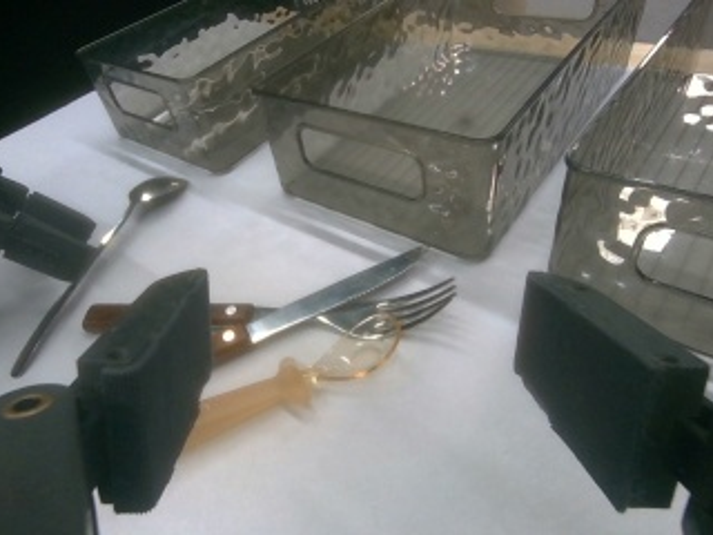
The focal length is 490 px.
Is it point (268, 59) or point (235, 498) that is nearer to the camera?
point (235, 498)

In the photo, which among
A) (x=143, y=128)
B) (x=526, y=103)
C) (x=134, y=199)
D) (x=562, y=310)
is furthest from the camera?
(x=143, y=128)

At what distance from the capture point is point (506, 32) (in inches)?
17.17

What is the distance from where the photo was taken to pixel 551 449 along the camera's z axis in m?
0.20

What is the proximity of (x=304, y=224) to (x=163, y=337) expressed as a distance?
243 millimetres

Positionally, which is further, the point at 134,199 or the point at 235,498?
the point at 134,199

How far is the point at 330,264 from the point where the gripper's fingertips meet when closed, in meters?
0.17

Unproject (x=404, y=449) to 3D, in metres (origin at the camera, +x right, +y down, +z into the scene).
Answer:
(0.019, 0.075, 0.200)

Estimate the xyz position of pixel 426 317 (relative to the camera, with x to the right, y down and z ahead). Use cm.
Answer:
(3.4, 2.5, 24.1)

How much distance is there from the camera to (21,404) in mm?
61

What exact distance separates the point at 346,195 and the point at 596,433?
230 mm

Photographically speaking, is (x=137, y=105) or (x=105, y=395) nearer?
(x=105, y=395)

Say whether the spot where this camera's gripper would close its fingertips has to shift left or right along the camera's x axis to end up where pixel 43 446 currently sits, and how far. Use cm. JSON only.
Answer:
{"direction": "left", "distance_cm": 3.6}

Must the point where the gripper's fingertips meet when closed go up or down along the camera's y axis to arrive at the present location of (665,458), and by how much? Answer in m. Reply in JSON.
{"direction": "down", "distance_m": 0.020}

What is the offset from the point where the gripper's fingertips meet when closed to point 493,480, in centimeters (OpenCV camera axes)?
(5.2, 7.5, 7.6)

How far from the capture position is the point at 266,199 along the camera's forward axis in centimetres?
33.5

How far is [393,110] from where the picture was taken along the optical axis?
1.297ft

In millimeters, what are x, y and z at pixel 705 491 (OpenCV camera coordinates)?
(45, 29, 67)

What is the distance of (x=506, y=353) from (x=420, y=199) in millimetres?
89

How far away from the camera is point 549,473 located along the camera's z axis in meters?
0.19

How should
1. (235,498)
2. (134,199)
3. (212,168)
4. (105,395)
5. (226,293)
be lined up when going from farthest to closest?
(212,168) → (134,199) → (226,293) → (235,498) → (105,395)

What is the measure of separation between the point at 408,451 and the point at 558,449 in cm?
5.8

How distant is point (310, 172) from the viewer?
11.80 inches

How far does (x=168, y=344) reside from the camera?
7.3cm

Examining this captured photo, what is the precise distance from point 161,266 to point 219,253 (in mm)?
38

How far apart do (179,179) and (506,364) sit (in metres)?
0.26

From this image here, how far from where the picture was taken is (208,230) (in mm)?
317
